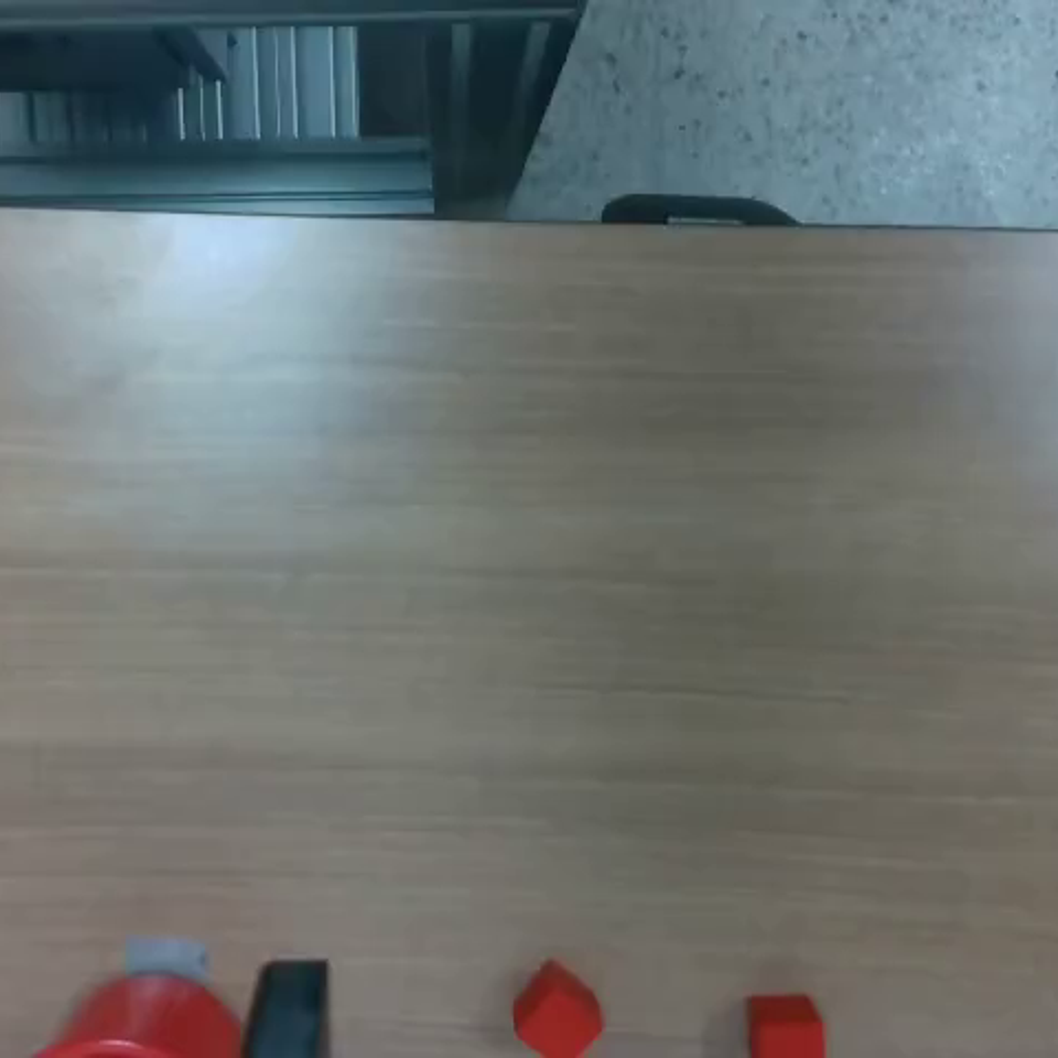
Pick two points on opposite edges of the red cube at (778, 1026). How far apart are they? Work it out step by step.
Physical size ≈ 2.8 cm
Endpoints: (750, 1026), (823, 1026)
Size in the image = 823 - 750 = 73 px
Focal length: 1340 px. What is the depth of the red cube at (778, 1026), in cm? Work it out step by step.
Distance = focal length × physical size / size in the image = 1340 × 2.8 / 73 = 51.4 cm
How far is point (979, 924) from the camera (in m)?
0.549
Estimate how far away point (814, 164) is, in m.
1.264
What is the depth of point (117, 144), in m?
1.005
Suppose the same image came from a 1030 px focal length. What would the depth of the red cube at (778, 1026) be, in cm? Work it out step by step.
Distance = focal length × physical size / size in the image = 1030 × 2.8 / 73 = 39.5 cm
